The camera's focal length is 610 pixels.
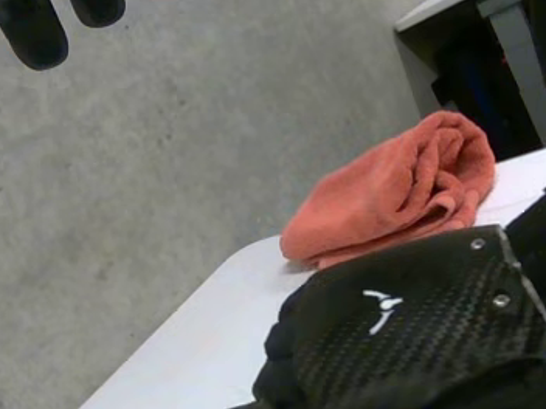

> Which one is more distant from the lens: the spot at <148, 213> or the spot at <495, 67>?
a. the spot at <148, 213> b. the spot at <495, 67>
b.
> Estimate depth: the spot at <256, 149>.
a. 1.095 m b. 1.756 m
a.
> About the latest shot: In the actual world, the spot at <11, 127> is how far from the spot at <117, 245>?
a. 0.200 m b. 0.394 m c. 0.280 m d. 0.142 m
a.
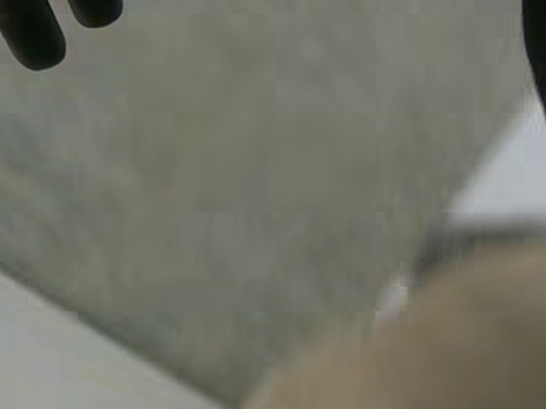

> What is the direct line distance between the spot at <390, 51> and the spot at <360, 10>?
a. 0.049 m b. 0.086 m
a.
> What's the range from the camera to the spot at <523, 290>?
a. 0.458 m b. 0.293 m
b.
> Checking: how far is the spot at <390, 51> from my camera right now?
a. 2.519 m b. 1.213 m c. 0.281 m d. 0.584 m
d.
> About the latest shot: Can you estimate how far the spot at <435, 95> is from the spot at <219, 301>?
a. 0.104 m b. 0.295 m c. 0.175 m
b.
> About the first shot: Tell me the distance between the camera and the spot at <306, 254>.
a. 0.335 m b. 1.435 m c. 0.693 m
c.
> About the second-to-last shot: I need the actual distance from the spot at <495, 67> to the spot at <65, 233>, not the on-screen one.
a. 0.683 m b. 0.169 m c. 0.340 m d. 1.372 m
d.
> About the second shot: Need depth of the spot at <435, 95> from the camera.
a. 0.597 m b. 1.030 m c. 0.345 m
a.
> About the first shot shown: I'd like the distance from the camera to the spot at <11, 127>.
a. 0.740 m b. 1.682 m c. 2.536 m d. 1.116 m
a.
